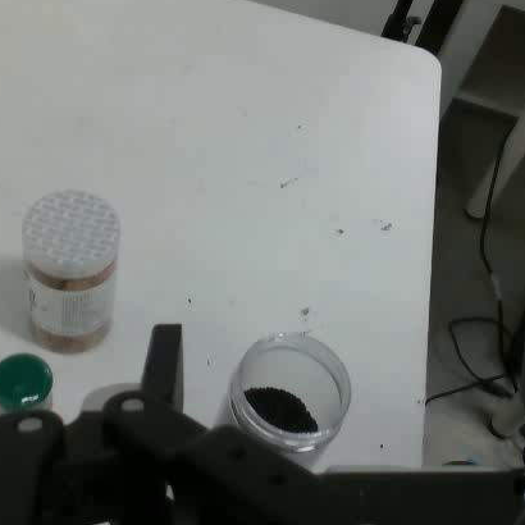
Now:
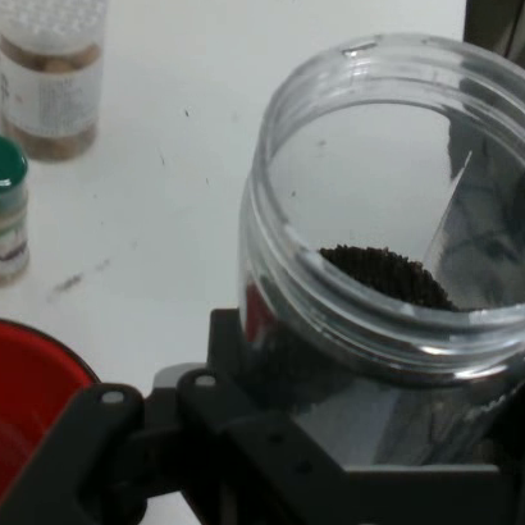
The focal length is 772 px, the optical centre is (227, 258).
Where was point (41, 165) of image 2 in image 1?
[62, 357]
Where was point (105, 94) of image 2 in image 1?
[118, 286]
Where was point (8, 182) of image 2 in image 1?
[36, 397]
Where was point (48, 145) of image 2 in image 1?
[68, 341]
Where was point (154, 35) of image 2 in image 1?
[160, 229]
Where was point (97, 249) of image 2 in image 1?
hidden
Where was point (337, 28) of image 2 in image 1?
[321, 213]
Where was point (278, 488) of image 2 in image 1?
on the gripper
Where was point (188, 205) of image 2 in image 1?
[193, 387]
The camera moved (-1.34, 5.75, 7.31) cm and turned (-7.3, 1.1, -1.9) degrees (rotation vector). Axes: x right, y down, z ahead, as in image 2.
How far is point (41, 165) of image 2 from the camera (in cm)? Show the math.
In image 1: (62, 357)
Lens distortion: small
Without the rotation = (62, 357) rotated by (7.3, -1.1, 1.9) degrees = (46, 253)
Parallax in y = 253 − 165 = 88 px
Pixels from centre = 253 − 258 = -5 px
Depth = (focal length × move down − pixels from centre × move ahead) / parallax = (772 × 5.75 − (-5) × 7.31) / 88 = (4439 − (-36.55)) / 88 = 4475.55 / 88 = 50.9 cm
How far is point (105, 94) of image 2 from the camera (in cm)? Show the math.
In image 1: (118, 286)
Lens distortion: small
Without the rotation = (118, 286) rotated by (7.3, -1.1, 1.9) degrees = (103, 183)
Parallax in y = 183 − 94 = 89 px
Pixels from centre = 183 − 258 = -75 px
Depth = (focal length × move down − pixels from centre × move ahead) / parallax = (772 × 5.75 − (-75) × 7.31) / 89 = (4439 − (-548.25)) / 89 = 4987.25 / 89 = 56.0 cm
